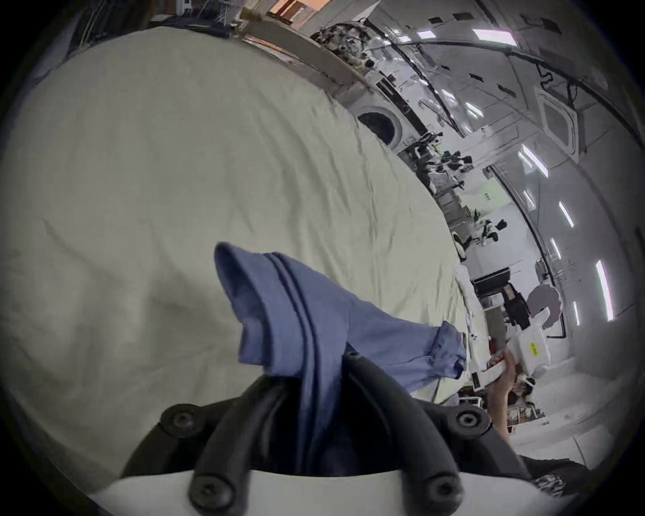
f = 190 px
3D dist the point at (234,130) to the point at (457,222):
584.8 centimeters.
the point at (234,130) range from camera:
22.0 centimeters.
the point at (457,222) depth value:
447.4 centimeters.
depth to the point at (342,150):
43.4 centimeters.
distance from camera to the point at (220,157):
19.3 centimeters.
